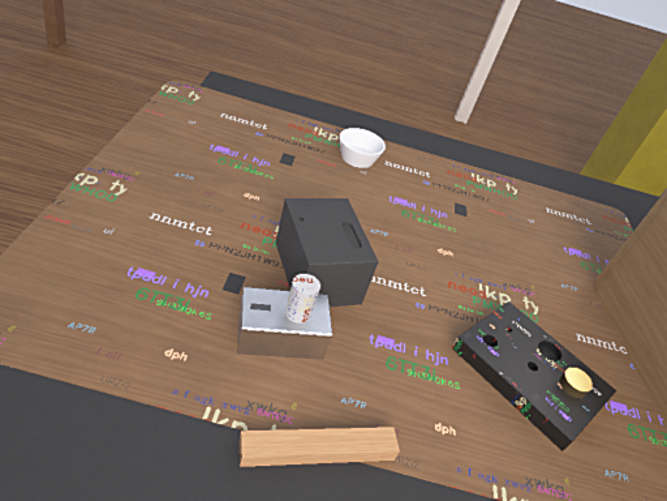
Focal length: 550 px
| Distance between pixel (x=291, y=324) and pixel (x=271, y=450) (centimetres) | 9 |
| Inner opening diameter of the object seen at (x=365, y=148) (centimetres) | 5 |
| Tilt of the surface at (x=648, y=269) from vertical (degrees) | 0 |
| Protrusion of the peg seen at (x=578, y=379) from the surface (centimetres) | 1 |
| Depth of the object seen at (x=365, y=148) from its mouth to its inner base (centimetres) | 2 |
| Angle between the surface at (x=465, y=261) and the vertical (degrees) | 90 |
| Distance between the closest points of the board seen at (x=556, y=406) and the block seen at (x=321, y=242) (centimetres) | 8 |
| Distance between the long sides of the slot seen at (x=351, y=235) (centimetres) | 1 |
